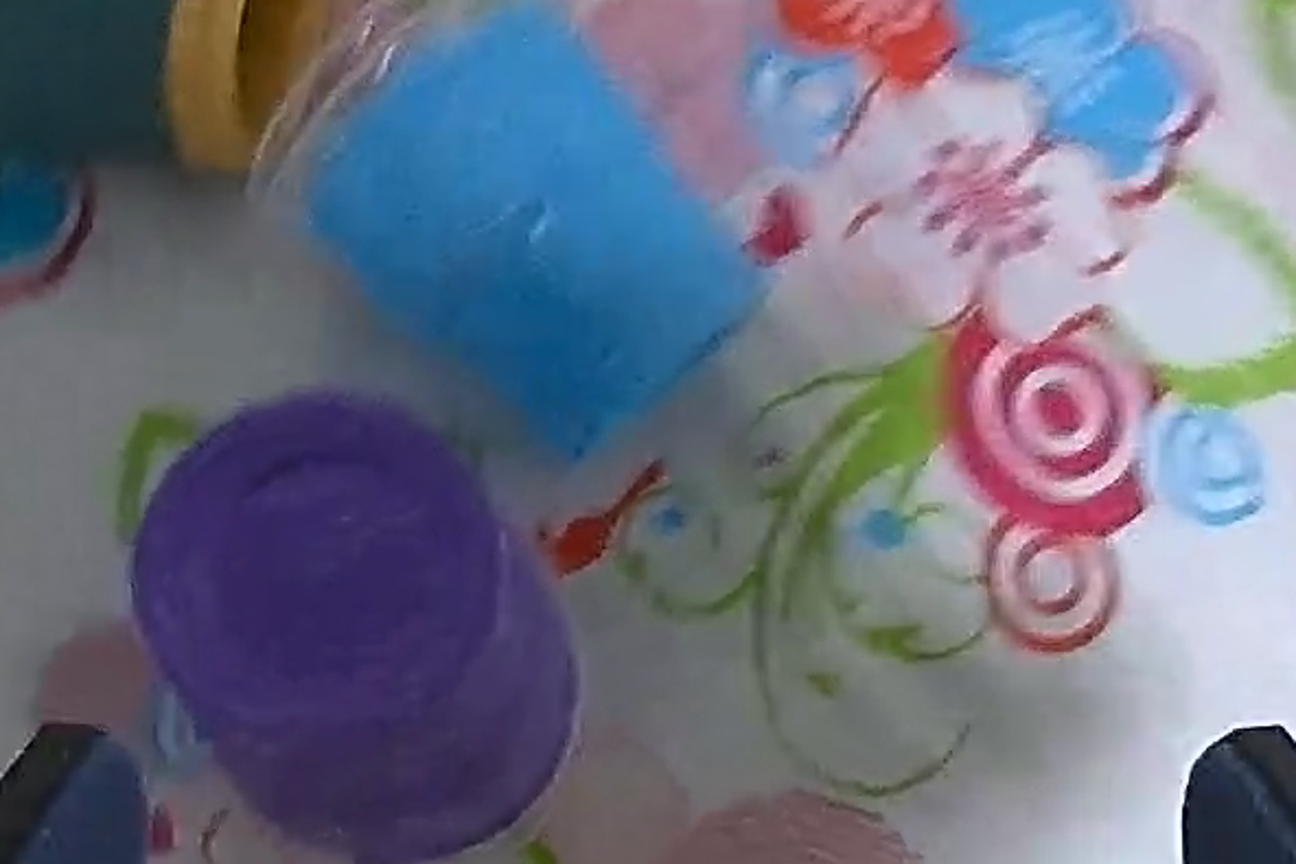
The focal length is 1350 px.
the blue cup at (458,158) aperture needed = 0.060 metres
the blue cup at (458,158) or the purple plastic cup at (349,622) in front = the purple plastic cup
the blue cup at (458,158) longest visible dimension = 0.085 metres
